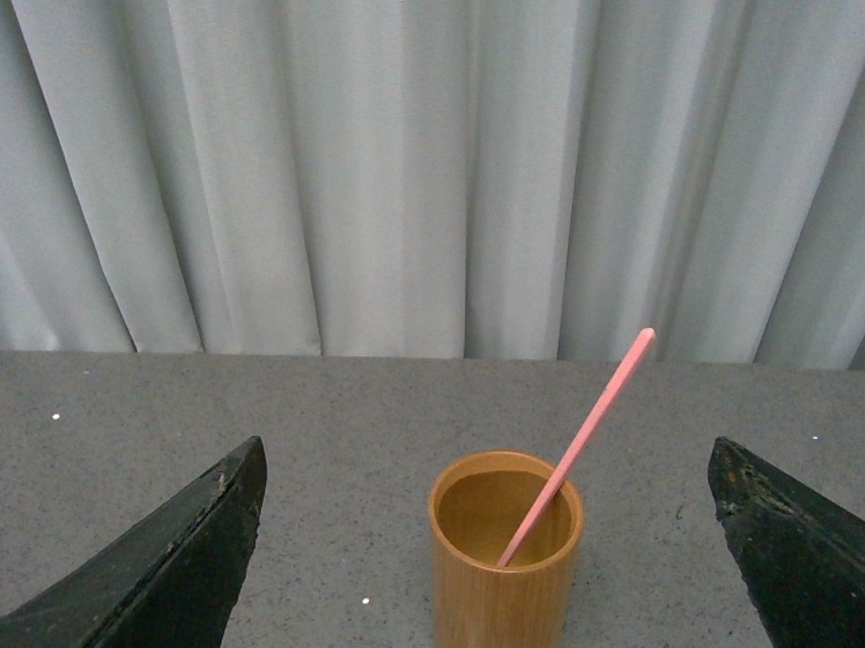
(1) The cup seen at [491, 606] within 50 centimetres of the fingers' ends?
Solution: yes
